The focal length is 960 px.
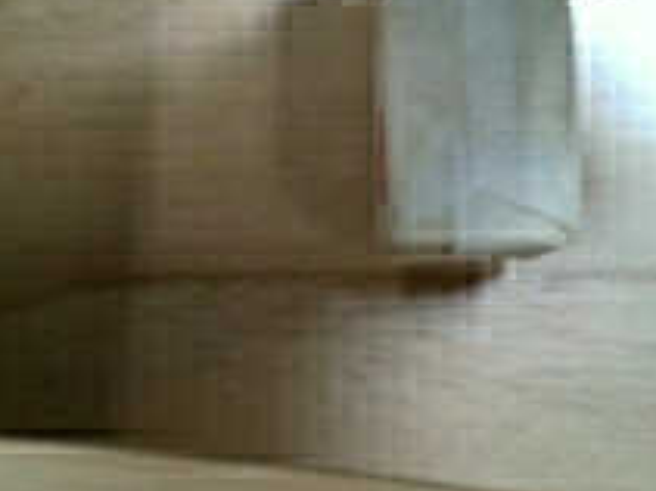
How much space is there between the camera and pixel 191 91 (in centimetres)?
19.9

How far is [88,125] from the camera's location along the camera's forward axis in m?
0.198

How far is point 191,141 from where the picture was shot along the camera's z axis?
0.199m

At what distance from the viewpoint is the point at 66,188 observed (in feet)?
0.647

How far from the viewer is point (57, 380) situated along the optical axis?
19.6 cm

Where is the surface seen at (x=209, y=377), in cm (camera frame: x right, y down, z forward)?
(-2.4, 2.7, 19.7)

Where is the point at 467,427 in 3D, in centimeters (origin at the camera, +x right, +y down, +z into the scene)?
(2.8, 3.7, 19.8)

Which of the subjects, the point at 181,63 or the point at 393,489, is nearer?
the point at 393,489

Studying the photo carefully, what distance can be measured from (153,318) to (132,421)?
0.070 feet

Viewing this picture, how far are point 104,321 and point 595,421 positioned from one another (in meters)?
0.102

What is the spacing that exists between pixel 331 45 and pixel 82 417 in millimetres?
93

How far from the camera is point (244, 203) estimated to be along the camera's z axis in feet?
0.652

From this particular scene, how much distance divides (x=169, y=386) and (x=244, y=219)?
0.038 m

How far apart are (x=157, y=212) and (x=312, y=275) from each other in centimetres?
3.5

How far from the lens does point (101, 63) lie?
198 millimetres

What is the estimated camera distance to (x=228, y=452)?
0.196 meters

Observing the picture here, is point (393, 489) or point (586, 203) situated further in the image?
point (586, 203)

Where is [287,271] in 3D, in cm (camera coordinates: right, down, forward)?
(-0.8, 0.5, 19.9)

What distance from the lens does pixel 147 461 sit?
9.8 cm

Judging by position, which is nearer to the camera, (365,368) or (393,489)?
(393,489)

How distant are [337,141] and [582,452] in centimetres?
8.0
